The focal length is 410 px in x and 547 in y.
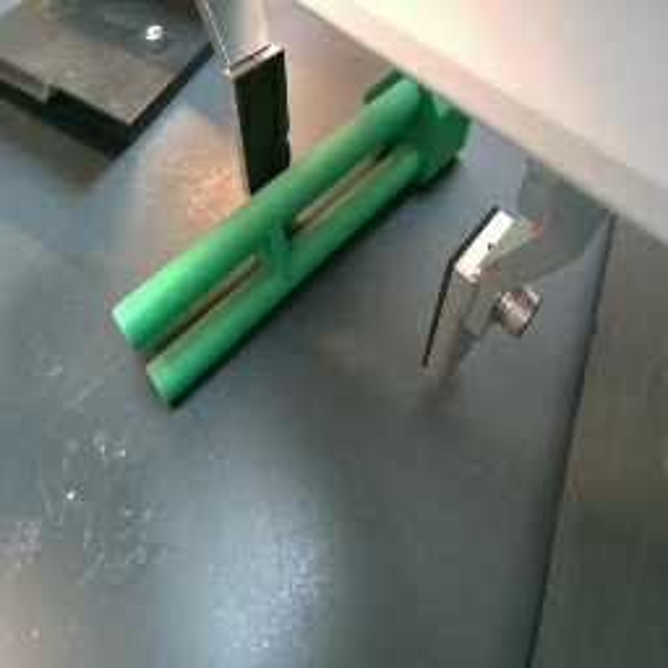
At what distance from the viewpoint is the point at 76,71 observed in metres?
0.21

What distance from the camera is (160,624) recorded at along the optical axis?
0.11 m

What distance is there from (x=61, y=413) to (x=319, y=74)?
17.0cm

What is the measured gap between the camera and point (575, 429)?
0.12 metres

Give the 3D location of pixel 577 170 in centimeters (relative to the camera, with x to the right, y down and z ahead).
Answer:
(3.9, -1.9, 6.2)

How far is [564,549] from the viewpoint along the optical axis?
4.25 inches

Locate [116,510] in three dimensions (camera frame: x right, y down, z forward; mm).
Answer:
(-65, 41, 124)

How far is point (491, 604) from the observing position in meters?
0.11

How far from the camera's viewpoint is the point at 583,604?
0.10 m

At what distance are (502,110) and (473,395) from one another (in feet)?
0.28

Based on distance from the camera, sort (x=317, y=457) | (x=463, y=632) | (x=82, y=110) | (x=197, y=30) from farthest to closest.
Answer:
(x=197, y=30), (x=82, y=110), (x=317, y=457), (x=463, y=632)

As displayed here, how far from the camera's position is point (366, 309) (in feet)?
0.50

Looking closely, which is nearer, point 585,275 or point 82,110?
point 585,275

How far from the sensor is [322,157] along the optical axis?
140 mm

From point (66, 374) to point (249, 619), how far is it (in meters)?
0.09

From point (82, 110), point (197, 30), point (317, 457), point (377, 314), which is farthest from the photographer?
point (197, 30)

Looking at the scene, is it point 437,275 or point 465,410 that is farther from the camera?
point 437,275

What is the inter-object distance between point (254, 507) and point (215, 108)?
0.15 m

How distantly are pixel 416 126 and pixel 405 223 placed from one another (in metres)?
0.03

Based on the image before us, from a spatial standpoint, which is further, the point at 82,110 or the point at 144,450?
the point at 82,110

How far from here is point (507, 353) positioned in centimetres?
14.4

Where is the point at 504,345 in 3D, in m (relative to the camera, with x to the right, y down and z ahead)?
(0.064, 0.003, 0.146)
